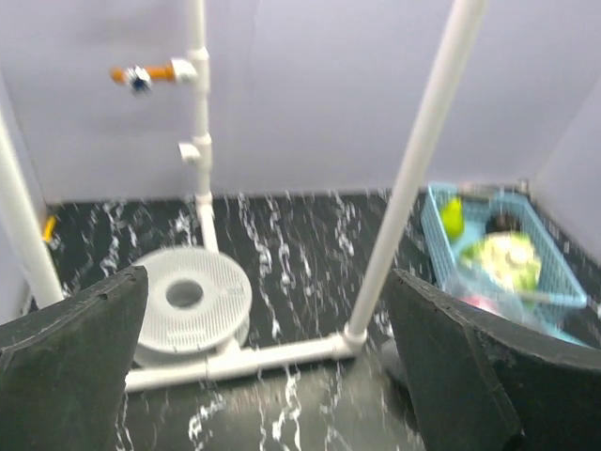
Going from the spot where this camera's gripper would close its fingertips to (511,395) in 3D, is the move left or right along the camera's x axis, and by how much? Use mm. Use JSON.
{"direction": "right", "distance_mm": 51}

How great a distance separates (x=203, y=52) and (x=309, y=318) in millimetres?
459

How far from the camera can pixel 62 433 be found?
0.09 m

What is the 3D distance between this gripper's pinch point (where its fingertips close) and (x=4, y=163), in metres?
0.27

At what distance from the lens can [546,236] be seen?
793 millimetres

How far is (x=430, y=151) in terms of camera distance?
41.3 cm

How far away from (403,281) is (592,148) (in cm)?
104.9

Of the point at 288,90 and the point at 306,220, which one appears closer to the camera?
the point at 288,90

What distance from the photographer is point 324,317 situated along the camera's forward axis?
2.223 ft

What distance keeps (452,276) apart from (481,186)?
0.47 metres

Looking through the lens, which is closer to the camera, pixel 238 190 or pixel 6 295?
pixel 6 295

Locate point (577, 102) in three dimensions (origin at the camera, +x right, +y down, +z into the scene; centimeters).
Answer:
(63.4, -28.2, 97.3)

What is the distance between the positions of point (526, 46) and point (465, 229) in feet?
1.27

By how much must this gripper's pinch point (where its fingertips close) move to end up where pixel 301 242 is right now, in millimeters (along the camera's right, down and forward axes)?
(15, 15, 659)

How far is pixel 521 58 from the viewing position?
0.86 metres

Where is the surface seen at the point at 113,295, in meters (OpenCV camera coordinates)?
(-0.054, 0.020, 0.114)

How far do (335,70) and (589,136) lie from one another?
623 mm

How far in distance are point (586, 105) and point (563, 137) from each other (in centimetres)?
8.4

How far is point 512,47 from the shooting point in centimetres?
84.2

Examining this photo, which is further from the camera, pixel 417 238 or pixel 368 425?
pixel 417 238

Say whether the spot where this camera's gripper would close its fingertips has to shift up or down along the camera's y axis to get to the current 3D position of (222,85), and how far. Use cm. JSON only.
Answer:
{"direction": "up", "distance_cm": 27.4}

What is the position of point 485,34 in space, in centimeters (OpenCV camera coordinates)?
(35.8, -37.0, 81.0)

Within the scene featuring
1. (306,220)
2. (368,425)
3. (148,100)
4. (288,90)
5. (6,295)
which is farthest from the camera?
(306,220)

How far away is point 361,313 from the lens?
0.56 meters

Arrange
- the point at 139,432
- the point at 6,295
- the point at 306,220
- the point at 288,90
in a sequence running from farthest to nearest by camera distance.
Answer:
the point at 306,220 > the point at 288,90 > the point at 6,295 > the point at 139,432

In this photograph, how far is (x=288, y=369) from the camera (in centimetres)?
59.3

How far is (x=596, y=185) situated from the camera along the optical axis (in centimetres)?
95.0
